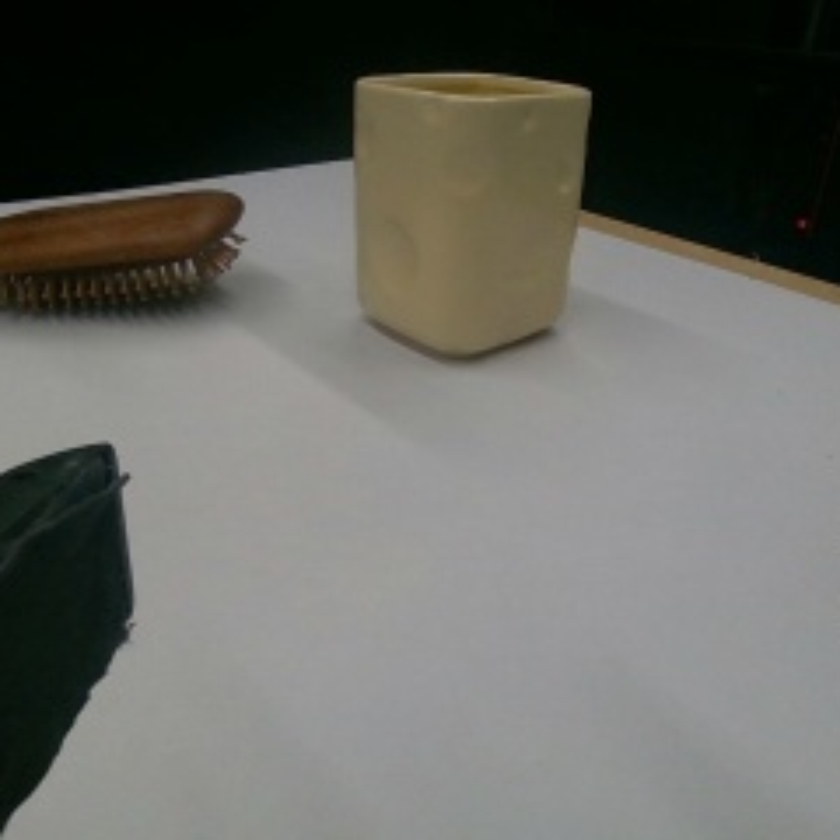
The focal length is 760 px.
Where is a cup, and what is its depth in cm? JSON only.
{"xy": [467, 208], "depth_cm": 30.0}
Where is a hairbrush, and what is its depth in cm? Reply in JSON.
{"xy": [96, 239], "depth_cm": 36.1}
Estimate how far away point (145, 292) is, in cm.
37.6
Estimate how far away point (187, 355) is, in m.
0.340
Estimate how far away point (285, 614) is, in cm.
20.3
